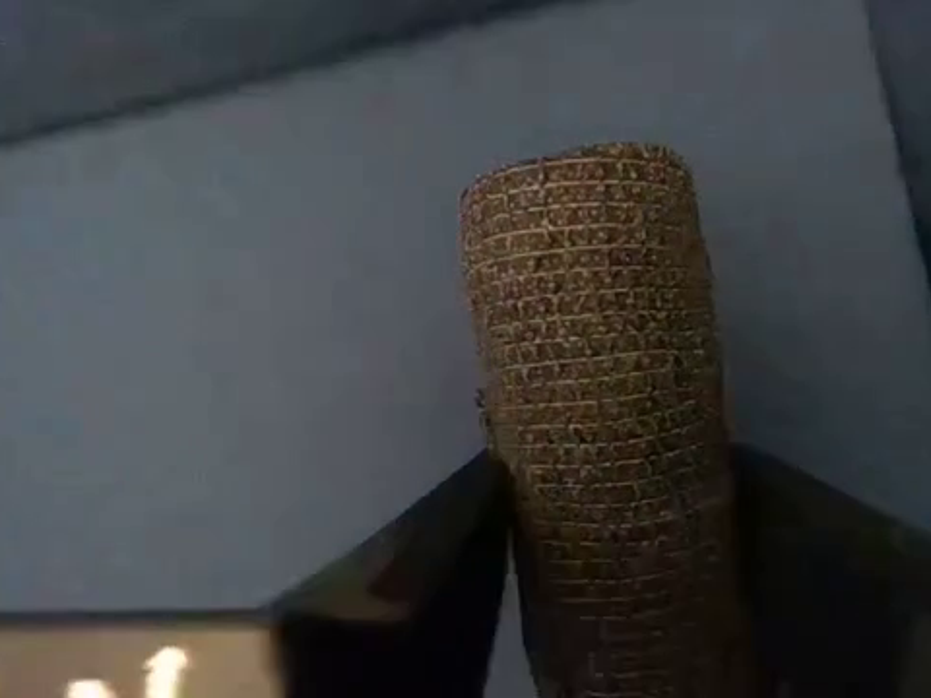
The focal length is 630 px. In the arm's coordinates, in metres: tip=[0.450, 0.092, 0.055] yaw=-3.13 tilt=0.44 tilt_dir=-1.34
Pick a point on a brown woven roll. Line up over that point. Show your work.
Brown woven roll: pixel (596, 388)
Going straight down, the gripper lands at: (611, 464)
Gap right in the image ≈ -0.002 m
Gap up in the image ≈ 0.012 m
Image right, in the arm's axes = (cos(yaw), sin(yaw)) = (cos(-3.13), sin(-3.13)) = (-1.000, -0.012)
Image up, in the arm's axes = (-sin(yaw), cos(yaw)) = (0.012, -1.000)
Move = gap right × image right + gap up × image up = -0.002 × (-1.000, -0.012) + 0.012 × (0.012, -1.000) = (0.002, -0.012) m
New position = tip + move = (0.450, 0.092) + (0.002, -0.012) = (0.452, 0.080) m
Distance to move = √(0.002² + (-0.012)²) = 0.012 m
Lined up to begin with (within 0.02 m)? 0.012 < 0.02, so yes
